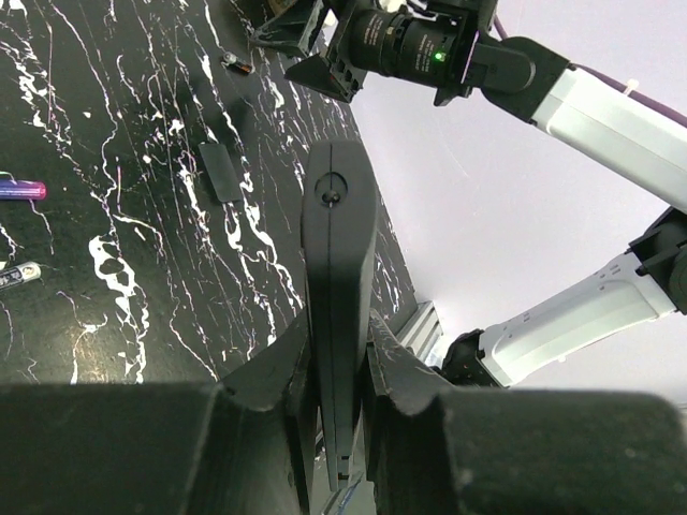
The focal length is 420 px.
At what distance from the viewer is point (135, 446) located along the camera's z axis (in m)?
0.031

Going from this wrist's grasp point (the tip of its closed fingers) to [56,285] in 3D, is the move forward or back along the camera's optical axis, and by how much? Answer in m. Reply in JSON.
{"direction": "forward", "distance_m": 0.091}

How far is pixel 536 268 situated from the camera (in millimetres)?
774

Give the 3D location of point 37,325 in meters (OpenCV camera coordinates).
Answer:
(-0.168, 0.035, 0.226)

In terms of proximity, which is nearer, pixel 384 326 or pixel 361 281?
pixel 361 281

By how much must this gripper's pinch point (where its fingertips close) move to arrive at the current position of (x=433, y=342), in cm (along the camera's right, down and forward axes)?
(17.0, 13.6, 65.0)

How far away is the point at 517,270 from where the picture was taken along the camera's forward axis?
788mm

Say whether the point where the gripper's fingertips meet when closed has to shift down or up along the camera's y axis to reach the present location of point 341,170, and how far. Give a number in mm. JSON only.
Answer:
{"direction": "up", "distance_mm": 36}

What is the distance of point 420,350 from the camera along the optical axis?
28.72 inches

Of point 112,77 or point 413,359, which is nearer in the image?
point 413,359

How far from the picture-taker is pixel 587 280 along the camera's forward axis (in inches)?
17.83

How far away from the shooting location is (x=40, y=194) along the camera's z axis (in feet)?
0.782

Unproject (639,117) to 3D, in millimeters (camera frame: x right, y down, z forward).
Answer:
(250, -123, 352)

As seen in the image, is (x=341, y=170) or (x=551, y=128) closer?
(x=341, y=170)

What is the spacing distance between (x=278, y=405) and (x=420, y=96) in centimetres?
80.4

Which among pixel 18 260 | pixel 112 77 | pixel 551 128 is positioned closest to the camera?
pixel 18 260

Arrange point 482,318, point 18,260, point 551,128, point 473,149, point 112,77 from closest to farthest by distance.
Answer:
point 18,260
point 112,77
point 551,128
point 473,149
point 482,318

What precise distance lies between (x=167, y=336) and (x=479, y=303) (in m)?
0.666

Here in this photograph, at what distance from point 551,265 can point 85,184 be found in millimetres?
738

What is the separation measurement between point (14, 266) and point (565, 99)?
1.367 feet

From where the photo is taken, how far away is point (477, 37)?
0.362m

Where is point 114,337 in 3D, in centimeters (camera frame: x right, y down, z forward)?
(-14.6, 4.8, 26.2)

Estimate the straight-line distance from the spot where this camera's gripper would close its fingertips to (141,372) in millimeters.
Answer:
187

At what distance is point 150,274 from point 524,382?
0.771 meters

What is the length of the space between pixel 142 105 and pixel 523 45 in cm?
32.1

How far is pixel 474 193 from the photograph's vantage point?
2.577ft

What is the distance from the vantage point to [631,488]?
0.097ft
